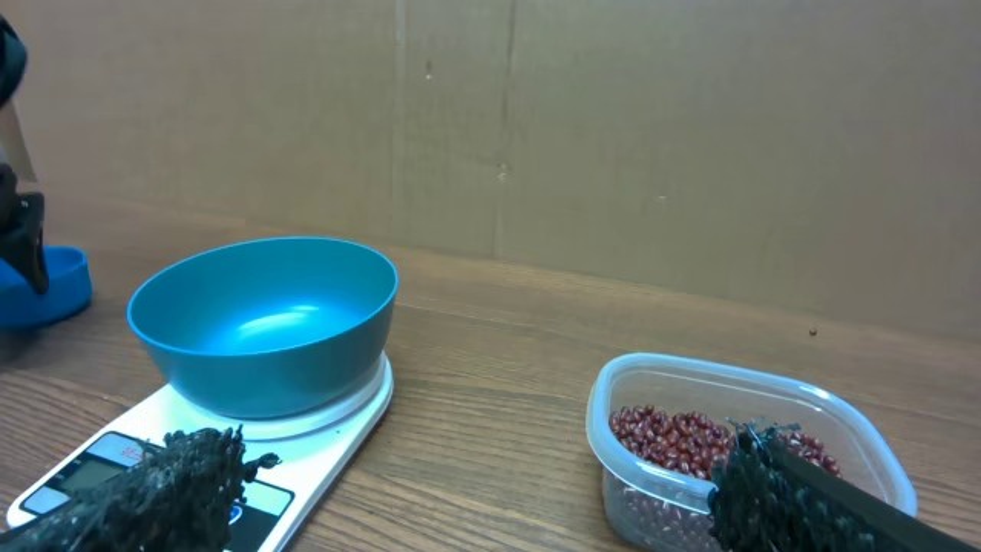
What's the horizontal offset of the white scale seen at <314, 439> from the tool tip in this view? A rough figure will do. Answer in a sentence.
The lateral shift required before the jaws line up with the white scale is 11 cm to the left.
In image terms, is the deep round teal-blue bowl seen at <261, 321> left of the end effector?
yes
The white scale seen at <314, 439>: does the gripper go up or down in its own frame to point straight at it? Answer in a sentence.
To aim directly at the white scale seen at <314, 439>, the end effector must shift, in its own frame, down.
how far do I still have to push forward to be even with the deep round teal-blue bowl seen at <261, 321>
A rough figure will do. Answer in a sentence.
The forward distance from the fingertips along the gripper's axis to the deep round teal-blue bowl seen at <261, 321> is 28 cm.
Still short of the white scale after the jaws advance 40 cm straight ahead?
no
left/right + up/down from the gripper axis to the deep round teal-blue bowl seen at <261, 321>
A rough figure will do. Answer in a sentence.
The in-plane displacement from the gripper axis to the deep round teal-blue bowl seen at <261, 321> amounts to 18 cm to the left and 13 cm down.
